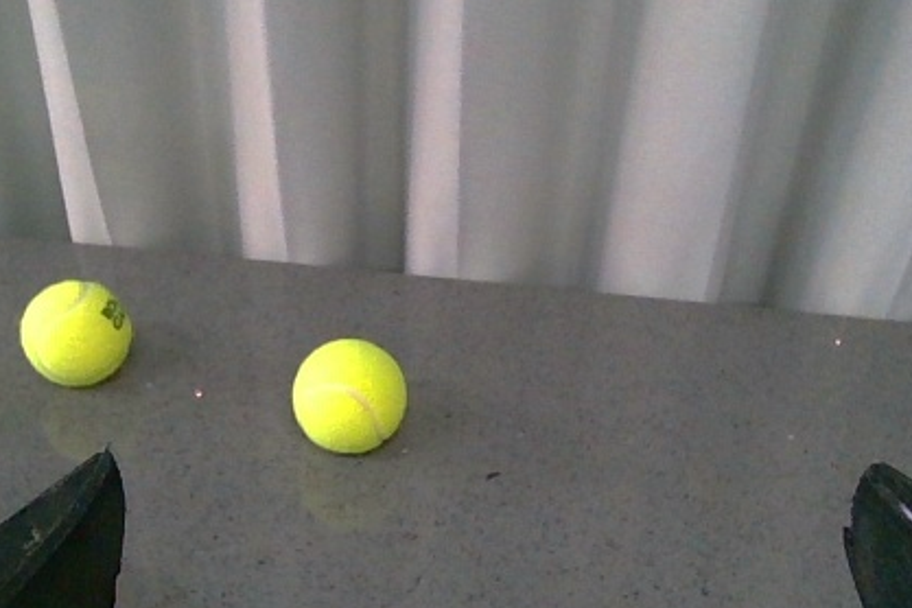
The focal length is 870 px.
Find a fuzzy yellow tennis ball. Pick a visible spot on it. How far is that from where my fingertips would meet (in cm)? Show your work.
Where the fingertips would meet: pixel (469, 484), depth ≈ 10.0 cm
Fuzzy yellow tennis ball: pixel (77, 331), depth ≈ 55.3 cm
Ahead = object depth - fingertip depth = 55.3 - 10.0 = 45.3 cm
Right of the fingertips ≈ -21.4 cm
Down from the fingertips ≈ 0.5 cm
Straight-line distance = √(ahead² + right² + down²) = √(45.3² + (-21.4)² + 0.5²) = 50.1 cm
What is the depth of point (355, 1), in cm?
63.3
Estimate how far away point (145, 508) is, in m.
0.487
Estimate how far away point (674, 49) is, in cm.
60.7
